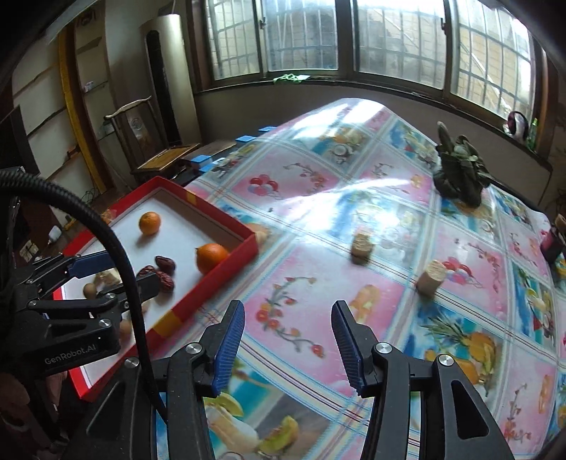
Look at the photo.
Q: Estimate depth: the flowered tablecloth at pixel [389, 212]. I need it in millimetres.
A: 279
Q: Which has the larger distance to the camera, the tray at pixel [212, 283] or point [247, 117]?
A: point [247, 117]
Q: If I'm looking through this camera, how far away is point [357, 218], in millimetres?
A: 274
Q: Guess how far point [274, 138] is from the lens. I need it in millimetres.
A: 376
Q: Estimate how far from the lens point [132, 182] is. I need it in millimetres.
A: 1540
